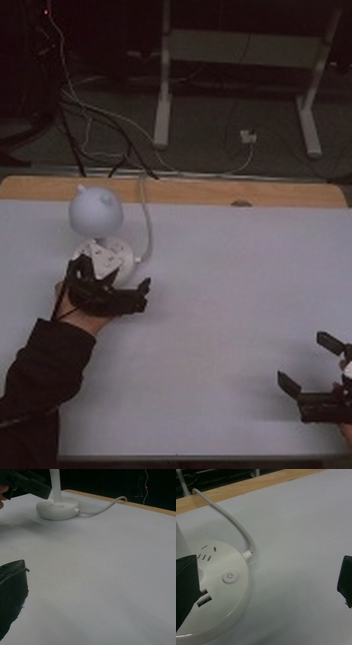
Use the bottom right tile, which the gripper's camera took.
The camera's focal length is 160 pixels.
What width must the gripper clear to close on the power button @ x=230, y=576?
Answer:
The true width of the power button @ x=230, y=576 is 15 millimetres.
